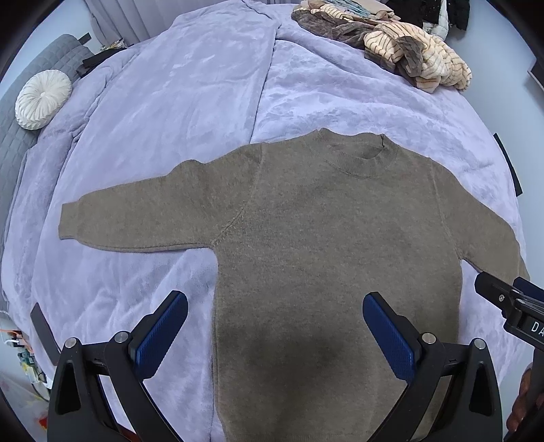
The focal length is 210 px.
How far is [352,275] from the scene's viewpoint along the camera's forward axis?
0.261 meters

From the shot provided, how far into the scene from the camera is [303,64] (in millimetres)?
393

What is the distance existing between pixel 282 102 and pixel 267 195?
21.7 cm

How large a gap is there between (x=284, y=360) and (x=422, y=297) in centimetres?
22.3

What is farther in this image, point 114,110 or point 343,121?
point 114,110

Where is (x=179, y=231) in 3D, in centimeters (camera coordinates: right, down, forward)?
(-14.2, 0.1, 29.5)

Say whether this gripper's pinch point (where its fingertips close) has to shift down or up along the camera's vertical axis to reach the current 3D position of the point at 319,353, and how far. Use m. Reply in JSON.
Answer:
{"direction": "down", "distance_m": 0.122}

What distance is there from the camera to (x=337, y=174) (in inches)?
11.92

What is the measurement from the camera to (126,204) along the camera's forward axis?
0.307 metres

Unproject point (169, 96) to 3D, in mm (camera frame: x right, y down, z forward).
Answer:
(-244, -315, 372)

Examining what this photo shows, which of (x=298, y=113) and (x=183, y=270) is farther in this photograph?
(x=298, y=113)

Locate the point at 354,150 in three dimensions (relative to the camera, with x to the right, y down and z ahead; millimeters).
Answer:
(134, -133, 310)

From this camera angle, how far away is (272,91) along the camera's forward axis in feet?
1.261

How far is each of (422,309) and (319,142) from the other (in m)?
0.315

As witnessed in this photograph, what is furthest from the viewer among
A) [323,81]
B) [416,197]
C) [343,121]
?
[323,81]

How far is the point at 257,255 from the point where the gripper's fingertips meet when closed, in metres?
0.150

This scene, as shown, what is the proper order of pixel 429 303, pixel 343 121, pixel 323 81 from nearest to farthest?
1. pixel 429 303
2. pixel 343 121
3. pixel 323 81

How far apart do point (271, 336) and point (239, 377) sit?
0.257 feet

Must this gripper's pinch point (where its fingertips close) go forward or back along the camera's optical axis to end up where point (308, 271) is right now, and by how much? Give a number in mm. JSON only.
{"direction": "forward", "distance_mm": 135}

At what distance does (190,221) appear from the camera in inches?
11.71

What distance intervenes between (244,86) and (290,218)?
0.334 metres

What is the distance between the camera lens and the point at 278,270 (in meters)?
0.271

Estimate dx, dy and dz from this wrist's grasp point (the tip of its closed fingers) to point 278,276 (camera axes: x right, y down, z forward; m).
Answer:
(0.007, 0.026, 0.139)

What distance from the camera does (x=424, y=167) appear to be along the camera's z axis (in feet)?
0.972

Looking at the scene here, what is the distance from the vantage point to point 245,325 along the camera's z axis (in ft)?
0.829

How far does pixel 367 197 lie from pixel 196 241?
26.5cm

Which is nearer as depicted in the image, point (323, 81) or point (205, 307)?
point (205, 307)
